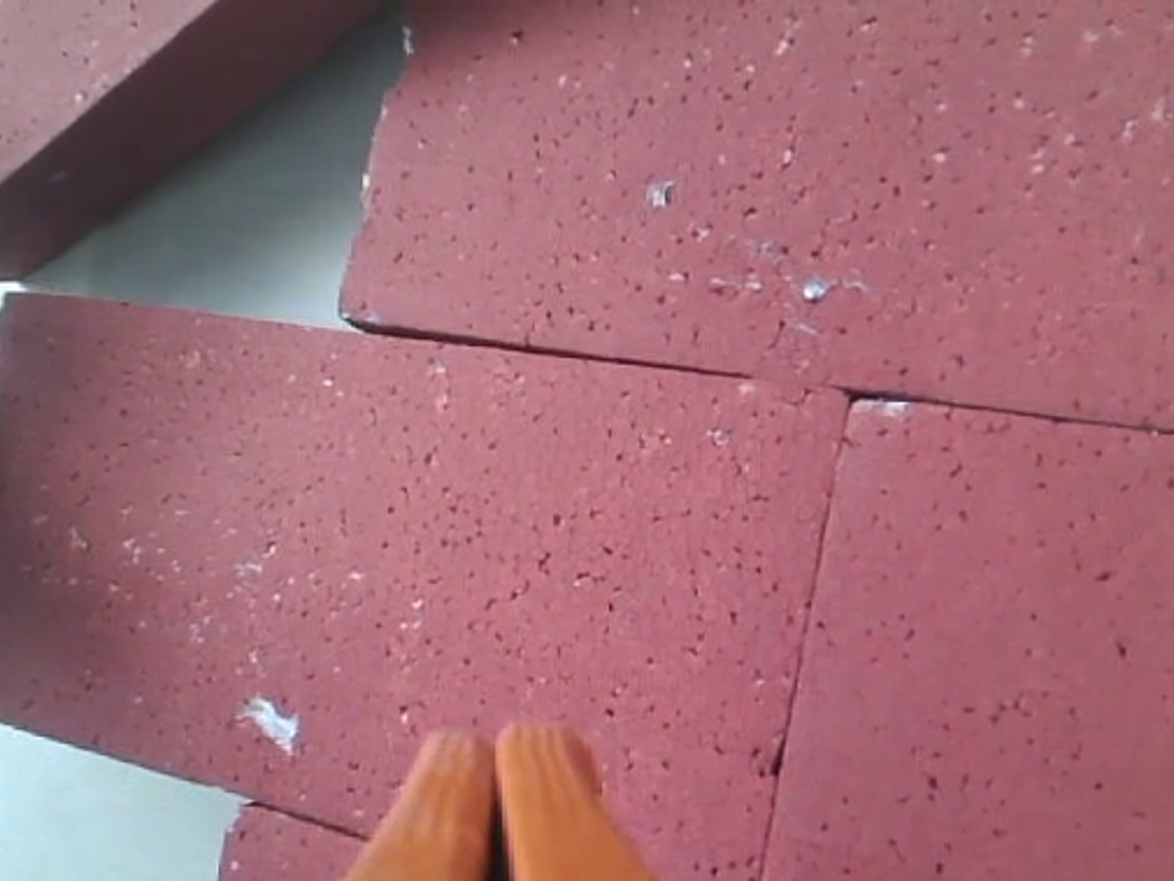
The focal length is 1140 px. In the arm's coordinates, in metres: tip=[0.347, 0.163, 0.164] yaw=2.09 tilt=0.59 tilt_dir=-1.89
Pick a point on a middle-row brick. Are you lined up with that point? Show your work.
Middle-row brick: pixel (370, 533)
Going straight down, the gripper lands at: (749, 709)
Error right in the picture ≈ -0.091 m
Error up in the picture ≈ 0.038 m
Picture right, in the arm's axes = (cos(yaw), sin(yaw)) = (cos(2.09), sin(2.09)) = (-0.496, 0.868)
Picture up, in the arm's axes = (-sin(yaw), cos(yaw)) = (-0.868, -0.496)
Move = error right * picture right + error up * picture up = -0.091 * (-0.496, 0.868) + 0.038 * (-0.868, -0.496) = (0.012, -0.098) m
Target = tip + move = (0.347, 0.163) + (0.012, -0.098) = (0.359, 0.065) m
Distance to move = sqrt(0.012^2 + (-0.098)^2) = 0.099 m
Lined up (within 0.02 m)? 0.099 >= 0.02, so no
